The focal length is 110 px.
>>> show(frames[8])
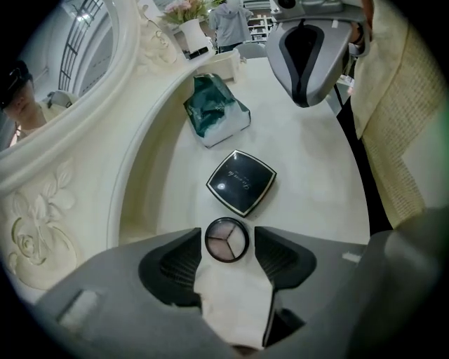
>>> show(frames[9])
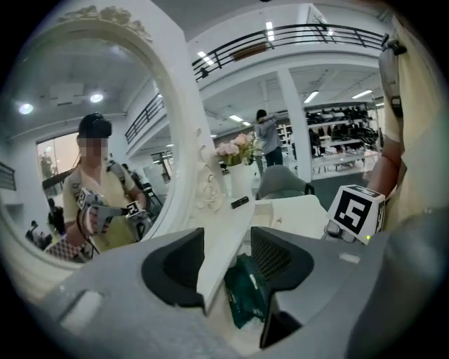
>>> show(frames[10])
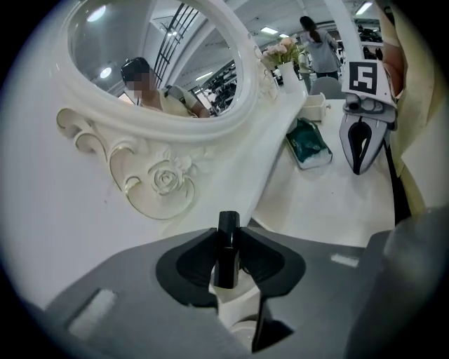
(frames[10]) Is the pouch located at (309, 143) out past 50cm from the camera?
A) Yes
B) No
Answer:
B
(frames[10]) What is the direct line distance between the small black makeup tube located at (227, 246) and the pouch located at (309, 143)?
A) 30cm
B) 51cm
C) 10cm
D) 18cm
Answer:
A
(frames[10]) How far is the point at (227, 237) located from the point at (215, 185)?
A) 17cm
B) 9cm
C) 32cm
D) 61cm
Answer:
A
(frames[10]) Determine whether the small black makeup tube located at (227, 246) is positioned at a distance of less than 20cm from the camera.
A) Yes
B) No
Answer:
A
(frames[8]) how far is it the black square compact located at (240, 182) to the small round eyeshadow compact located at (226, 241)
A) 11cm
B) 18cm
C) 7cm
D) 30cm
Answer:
C
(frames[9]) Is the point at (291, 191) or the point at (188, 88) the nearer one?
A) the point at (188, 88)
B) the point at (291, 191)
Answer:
A
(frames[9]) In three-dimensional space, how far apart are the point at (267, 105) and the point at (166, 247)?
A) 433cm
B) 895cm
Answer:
A
